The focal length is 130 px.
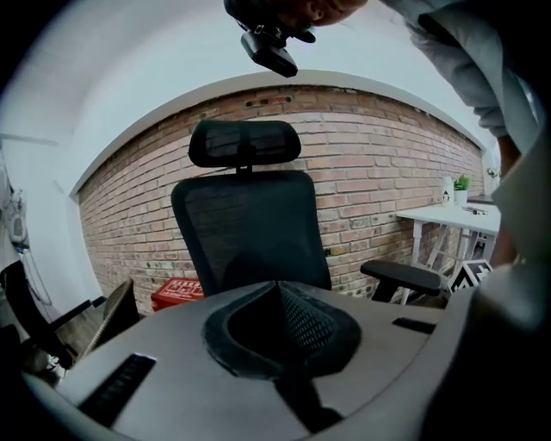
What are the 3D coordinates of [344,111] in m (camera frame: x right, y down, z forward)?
(0.369, -0.560, 0.511)

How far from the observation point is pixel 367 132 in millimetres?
521

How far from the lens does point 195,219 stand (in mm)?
375

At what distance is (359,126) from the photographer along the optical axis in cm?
51.9

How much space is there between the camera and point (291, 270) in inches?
17.34

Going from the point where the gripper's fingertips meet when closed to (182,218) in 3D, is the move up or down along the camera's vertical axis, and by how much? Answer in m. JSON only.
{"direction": "up", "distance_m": 0.053}

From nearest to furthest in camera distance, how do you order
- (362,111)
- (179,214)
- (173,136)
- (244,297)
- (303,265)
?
(244,297)
(179,214)
(303,265)
(362,111)
(173,136)

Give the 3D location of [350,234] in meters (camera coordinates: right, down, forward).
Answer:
(0.390, 0.084, 0.599)

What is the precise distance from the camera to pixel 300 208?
50.0 centimetres

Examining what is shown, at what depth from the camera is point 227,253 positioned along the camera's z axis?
0.385m

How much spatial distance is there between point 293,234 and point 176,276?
783 millimetres

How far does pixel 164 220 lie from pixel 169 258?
0.806 feet

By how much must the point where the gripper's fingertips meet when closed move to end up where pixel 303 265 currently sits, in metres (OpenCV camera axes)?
(0.100, 0.123, 0.346)

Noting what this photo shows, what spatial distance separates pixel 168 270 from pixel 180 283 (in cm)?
18.8

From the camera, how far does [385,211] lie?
575mm

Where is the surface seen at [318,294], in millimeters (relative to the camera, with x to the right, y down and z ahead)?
(31, 53, 80)

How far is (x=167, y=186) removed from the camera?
1.957 feet

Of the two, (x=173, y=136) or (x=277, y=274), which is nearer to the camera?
(x=277, y=274)

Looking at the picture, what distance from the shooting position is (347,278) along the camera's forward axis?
0.631 m

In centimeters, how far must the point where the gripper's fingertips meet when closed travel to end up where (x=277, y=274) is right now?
34.4

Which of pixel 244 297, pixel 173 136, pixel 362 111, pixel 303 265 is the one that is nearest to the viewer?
pixel 244 297

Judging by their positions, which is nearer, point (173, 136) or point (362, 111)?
point (362, 111)

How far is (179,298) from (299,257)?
23.32 inches

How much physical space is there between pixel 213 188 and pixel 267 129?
284mm

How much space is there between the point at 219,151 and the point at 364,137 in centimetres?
69.8

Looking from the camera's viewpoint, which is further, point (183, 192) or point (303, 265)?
point (303, 265)

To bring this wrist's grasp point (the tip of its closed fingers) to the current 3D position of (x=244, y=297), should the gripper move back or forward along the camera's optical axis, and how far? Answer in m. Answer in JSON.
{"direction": "back", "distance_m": 0.030}
